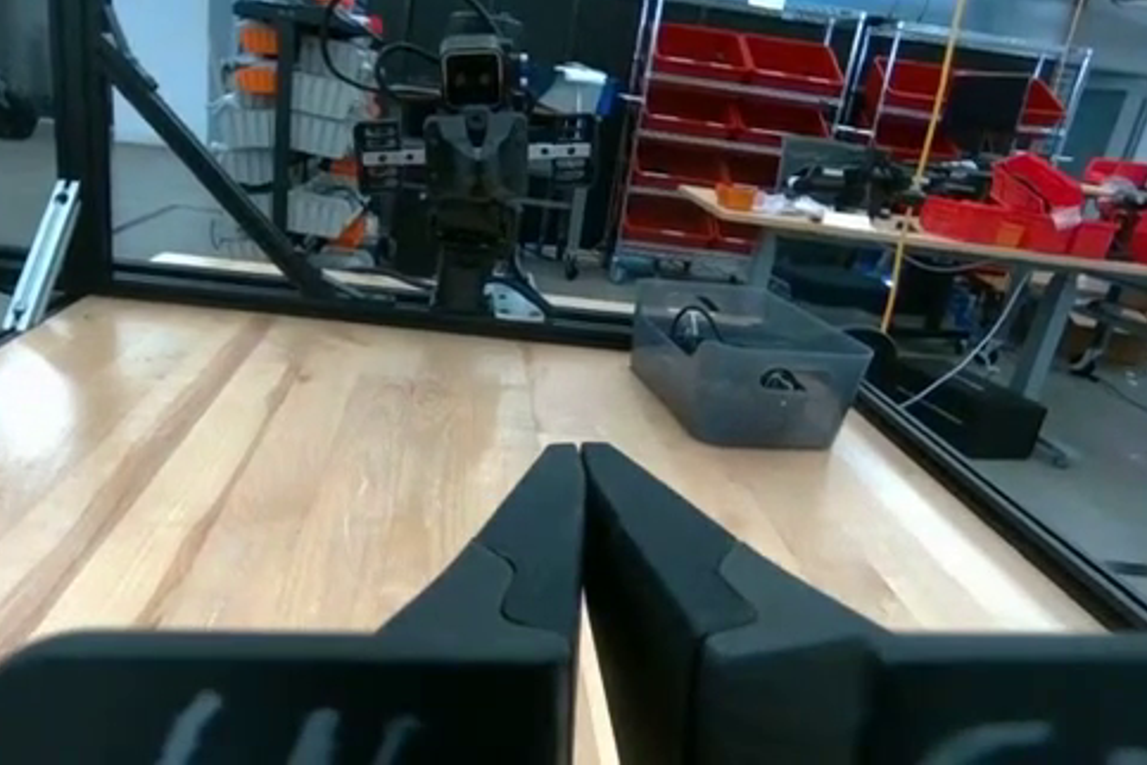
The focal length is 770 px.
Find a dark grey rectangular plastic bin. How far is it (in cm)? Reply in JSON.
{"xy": [758, 393], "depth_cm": 56.0}
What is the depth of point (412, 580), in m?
0.378
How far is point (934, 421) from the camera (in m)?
2.796
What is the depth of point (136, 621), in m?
0.327
